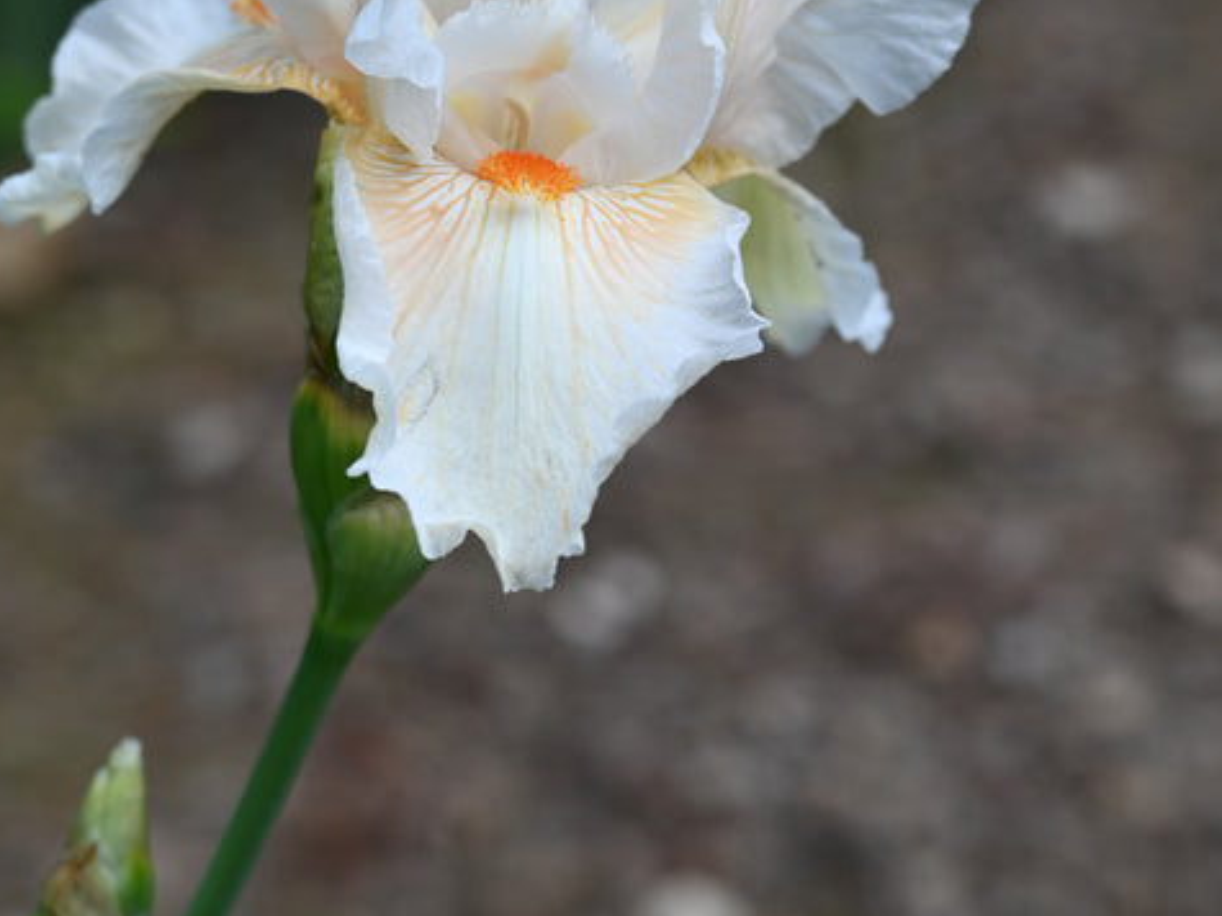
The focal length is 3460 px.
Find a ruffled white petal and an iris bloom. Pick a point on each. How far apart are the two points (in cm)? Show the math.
Ruffled white petal: at (526, 338), depth ≈ 45.0 cm
Iris bloom: at (556, 63), depth ≈ 49.8 cm
Difference across the image ≈ 3.7 cm
Depth difference = 49.8 - 45.0 = 4.8 cm
Distance = sqrt(difference across the image^2 + depth difference^2) = sqrt(3.7^2 + 4.8^2) = 6.1 cm
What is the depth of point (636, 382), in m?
0.449
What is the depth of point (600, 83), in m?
0.490
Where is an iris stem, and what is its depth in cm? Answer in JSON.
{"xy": [250, 819], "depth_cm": 48.7}
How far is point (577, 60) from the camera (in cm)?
48.7
